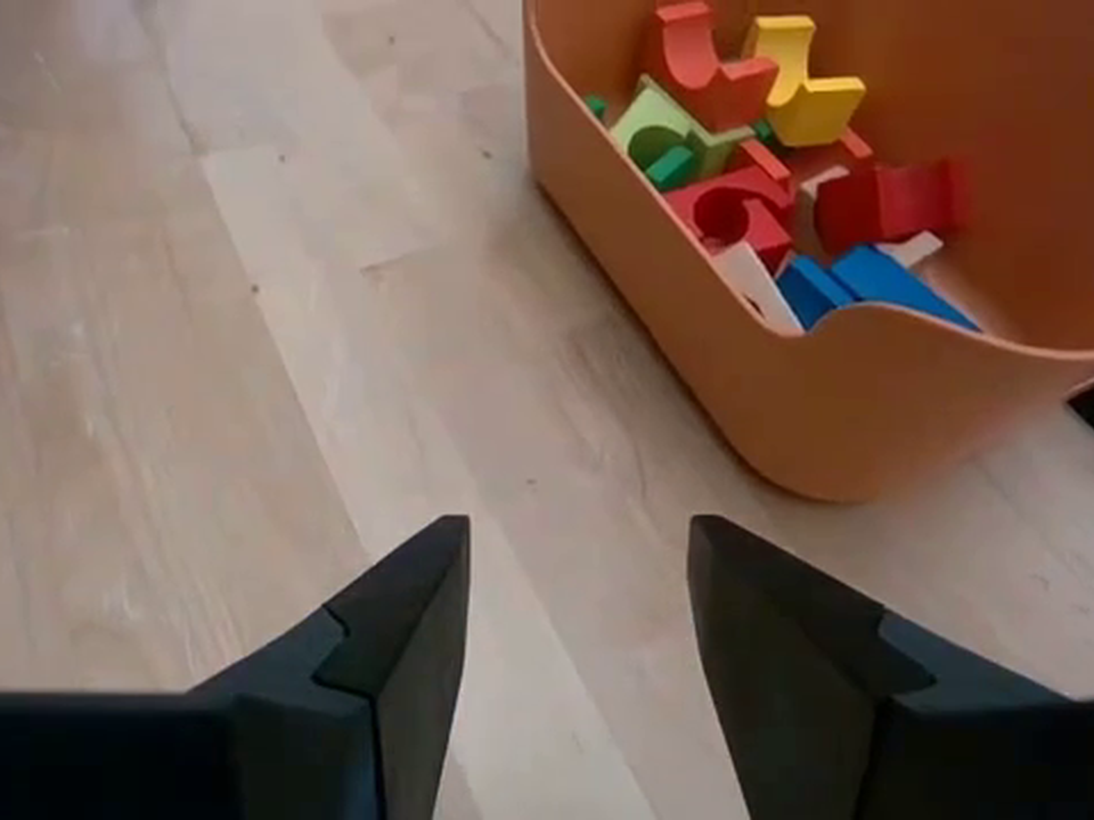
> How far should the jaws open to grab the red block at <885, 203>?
31 millimeters
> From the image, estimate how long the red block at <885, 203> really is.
68 millimeters
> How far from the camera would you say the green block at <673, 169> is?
334 millimeters
